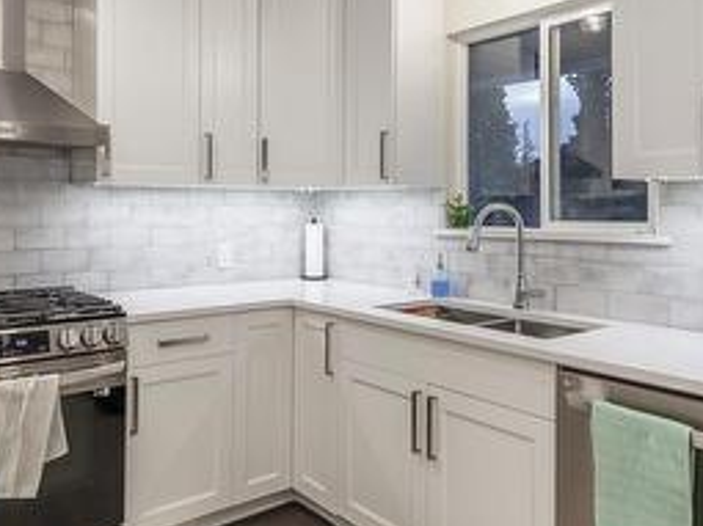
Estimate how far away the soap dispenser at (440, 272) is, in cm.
269.4
